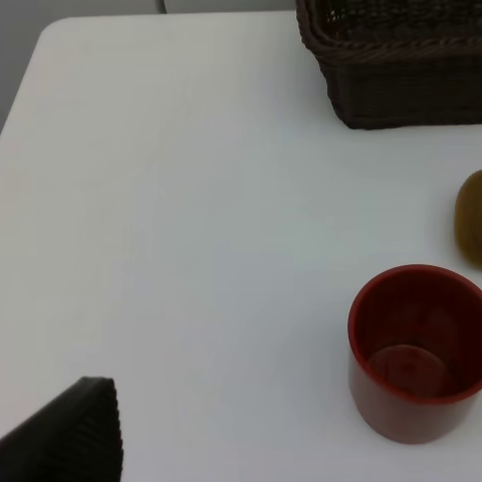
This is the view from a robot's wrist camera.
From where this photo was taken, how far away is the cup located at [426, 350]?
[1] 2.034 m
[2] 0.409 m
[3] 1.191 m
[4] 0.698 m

[2]

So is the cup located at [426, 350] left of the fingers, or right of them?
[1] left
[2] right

[2]

